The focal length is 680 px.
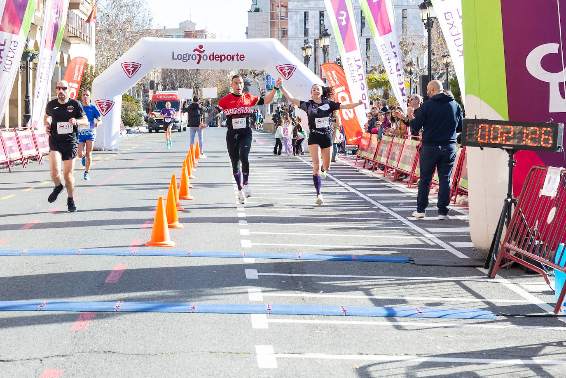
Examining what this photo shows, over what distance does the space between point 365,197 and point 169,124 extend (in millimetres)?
17969

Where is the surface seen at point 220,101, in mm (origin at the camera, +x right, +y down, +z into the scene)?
(-1089, -1520, 11922)

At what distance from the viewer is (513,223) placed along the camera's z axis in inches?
266

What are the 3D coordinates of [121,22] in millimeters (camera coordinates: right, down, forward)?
(-13710, -14059, 57938)

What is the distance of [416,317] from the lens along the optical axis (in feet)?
17.4

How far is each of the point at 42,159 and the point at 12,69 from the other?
6.30 meters

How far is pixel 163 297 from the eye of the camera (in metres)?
5.68

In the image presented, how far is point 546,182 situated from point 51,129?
24.2 feet

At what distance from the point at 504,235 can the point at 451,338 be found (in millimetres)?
2552

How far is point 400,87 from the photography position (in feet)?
62.9

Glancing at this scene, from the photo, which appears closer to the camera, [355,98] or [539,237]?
[539,237]

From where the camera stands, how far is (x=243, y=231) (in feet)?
29.9

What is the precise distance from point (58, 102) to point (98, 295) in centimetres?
577

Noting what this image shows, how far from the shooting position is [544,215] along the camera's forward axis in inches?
253

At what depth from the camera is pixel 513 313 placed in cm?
545

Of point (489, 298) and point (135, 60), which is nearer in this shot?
point (489, 298)

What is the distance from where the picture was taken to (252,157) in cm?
2542

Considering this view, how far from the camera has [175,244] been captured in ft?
26.5

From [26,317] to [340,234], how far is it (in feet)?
15.9

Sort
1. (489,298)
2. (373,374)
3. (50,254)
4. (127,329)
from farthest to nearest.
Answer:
(50,254) > (489,298) > (127,329) > (373,374)

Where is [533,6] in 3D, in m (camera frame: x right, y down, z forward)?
(2.57, -1.87, 7.01)

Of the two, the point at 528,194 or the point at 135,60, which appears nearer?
the point at 528,194

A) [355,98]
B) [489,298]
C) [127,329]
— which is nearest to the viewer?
[127,329]
